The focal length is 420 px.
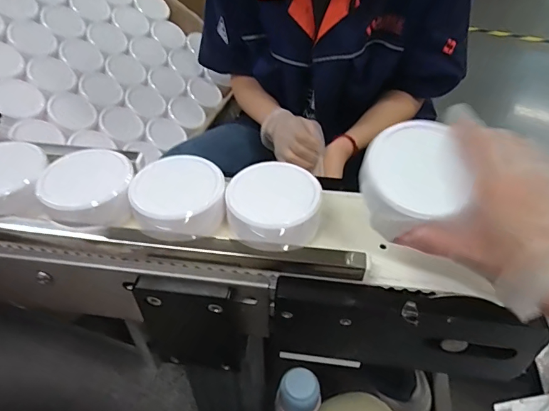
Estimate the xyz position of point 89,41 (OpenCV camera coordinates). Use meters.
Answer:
(-0.347, -0.308, 0.792)

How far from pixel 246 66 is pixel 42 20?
373 mm

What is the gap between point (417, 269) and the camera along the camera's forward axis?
0.331 m

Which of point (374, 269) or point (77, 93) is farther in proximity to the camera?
point (77, 93)

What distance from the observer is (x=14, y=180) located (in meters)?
0.350

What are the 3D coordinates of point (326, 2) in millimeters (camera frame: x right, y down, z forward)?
(79, -310, 643)

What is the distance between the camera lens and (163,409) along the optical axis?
856mm

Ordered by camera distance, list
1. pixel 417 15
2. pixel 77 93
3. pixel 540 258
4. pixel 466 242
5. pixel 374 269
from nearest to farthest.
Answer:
pixel 540 258 < pixel 466 242 < pixel 374 269 < pixel 417 15 < pixel 77 93

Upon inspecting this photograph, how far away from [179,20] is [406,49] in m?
0.533

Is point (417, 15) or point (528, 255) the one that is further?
point (417, 15)

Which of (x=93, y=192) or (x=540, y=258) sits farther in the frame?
(x=93, y=192)

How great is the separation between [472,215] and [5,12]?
0.802 metres

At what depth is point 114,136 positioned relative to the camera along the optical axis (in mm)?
719

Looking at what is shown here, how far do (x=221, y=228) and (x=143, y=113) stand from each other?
49.9cm

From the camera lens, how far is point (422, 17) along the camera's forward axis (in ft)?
2.079

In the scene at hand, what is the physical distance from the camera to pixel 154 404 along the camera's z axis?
34.01 inches

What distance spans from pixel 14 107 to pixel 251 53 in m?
0.385

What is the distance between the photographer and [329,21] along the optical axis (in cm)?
64.4

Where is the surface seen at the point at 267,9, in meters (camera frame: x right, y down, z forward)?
(-0.011, -0.312, 0.669)

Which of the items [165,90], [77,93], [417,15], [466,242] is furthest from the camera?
[165,90]

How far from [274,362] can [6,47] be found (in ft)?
2.189

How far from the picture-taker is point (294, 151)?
0.605m

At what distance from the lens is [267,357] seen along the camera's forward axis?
0.662 meters
